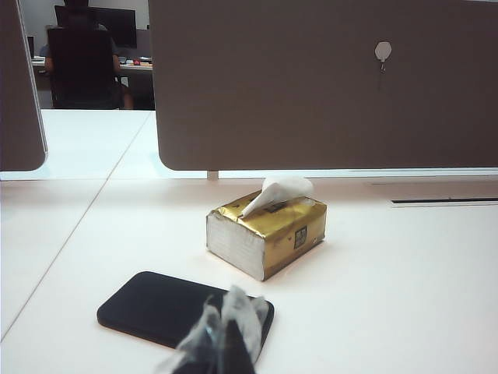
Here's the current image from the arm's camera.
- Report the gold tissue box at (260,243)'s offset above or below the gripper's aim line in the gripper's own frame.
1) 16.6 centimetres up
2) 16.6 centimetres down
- 2)
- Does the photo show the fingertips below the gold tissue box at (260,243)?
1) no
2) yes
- 2)
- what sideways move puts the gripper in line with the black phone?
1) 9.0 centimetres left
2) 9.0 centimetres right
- 1)
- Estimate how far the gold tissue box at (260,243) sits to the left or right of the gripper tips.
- 1.2 centimetres right
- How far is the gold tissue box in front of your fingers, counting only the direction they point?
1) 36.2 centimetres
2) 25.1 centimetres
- 2)
